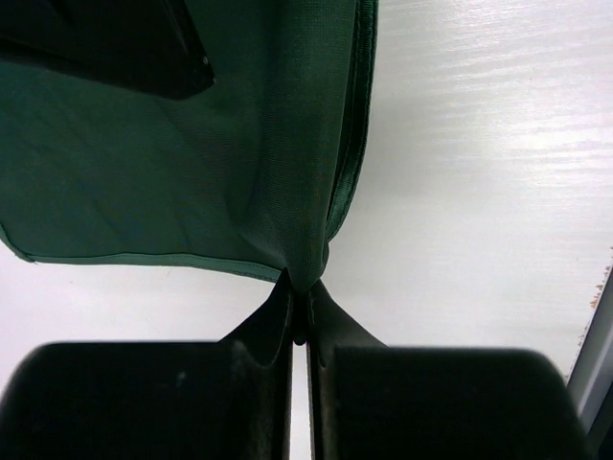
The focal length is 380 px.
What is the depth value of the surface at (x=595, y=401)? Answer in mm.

209

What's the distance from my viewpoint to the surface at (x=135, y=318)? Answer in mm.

249

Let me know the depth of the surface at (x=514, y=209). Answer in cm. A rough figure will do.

16

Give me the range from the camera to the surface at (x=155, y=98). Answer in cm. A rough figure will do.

16

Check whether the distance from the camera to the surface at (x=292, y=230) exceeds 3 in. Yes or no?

yes

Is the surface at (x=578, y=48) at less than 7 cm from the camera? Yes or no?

no

